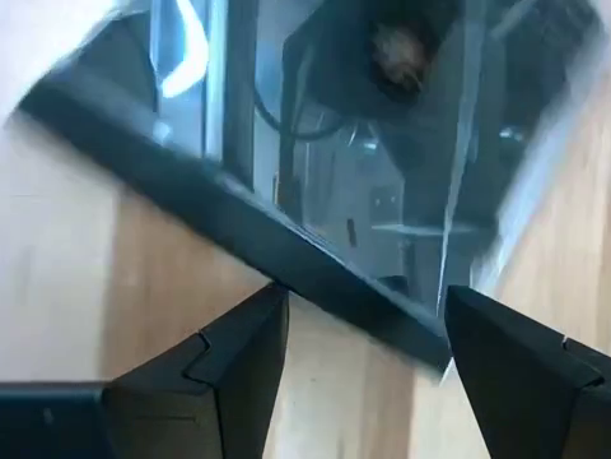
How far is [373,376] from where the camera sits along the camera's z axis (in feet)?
0.373

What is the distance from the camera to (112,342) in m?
0.090

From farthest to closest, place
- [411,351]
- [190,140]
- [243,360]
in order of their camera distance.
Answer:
1. [411,351]
2. [190,140]
3. [243,360]

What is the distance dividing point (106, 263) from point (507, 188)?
4.60 inches

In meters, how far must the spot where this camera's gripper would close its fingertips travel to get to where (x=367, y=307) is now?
0.004

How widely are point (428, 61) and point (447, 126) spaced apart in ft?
0.064

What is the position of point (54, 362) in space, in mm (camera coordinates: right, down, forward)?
(-50, 27, 86)

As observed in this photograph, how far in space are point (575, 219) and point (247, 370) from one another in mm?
137

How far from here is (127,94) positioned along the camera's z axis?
0.090m

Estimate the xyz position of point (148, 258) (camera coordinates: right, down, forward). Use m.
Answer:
(-0.034, 0.006, 0.092)

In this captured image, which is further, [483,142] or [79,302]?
[483,142]

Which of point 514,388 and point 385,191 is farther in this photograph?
point 385,191

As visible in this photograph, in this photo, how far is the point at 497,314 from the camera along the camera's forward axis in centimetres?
8.2

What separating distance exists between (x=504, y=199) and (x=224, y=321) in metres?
0.098

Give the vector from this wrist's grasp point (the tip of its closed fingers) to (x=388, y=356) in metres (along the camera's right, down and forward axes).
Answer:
(0.005, 0.016, 0.007)

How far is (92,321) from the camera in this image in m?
0.088

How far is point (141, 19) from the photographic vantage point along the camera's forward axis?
9.2 centimetres

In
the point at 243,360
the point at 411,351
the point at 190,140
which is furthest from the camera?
the point at 411,351

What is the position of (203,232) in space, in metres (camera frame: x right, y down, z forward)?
(-0.023, 0.001, 0.096)

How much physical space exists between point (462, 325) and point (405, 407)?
0.040 meters

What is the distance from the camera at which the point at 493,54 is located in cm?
12.6

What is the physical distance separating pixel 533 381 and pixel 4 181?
0.104 meters

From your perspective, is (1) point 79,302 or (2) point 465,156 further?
(2) point 465,156

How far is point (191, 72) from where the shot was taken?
3.72 inches

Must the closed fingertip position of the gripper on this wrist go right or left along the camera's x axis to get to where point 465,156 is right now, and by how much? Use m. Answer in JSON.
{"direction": "right", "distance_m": 0.030}

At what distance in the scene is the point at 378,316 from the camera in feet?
0.371

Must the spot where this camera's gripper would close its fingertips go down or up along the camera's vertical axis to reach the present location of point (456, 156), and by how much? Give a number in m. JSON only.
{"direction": "up", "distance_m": 0.042}
